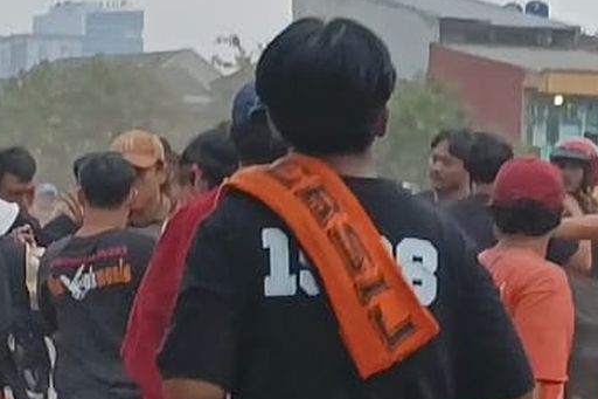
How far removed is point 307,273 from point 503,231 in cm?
403

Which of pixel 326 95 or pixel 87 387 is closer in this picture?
pixel 326 95

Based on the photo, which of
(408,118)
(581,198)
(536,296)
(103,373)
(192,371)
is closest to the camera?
(192,371)

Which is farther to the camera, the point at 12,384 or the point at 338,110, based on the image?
the point at 12,384

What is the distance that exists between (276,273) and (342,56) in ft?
1.52

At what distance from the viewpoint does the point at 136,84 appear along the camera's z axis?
69855 millimetres

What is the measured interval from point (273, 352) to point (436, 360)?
1.01 feet

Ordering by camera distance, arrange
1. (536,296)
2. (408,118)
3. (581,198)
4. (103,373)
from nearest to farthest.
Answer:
(536,296) < (103,373) < (581,198) < (408,118)

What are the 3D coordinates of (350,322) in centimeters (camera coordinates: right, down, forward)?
(9, 21, 676)

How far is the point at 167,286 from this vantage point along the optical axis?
30.6ft

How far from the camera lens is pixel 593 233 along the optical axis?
12.6 meters

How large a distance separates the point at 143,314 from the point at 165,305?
75 mm

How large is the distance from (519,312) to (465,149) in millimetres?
4619

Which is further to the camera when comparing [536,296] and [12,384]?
[12,384]

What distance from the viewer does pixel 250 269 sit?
684 cm

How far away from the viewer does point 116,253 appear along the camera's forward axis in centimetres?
1251

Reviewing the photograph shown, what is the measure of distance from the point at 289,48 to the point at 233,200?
319 millimetres

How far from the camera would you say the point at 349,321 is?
6758mm

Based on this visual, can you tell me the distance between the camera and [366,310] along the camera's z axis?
6.76m

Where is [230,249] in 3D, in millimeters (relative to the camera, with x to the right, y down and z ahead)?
(-119, 87, 6866)

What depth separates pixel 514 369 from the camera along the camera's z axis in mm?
7225

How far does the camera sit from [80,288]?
41.6 ft

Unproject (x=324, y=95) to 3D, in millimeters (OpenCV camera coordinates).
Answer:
(45, -186, 7079)
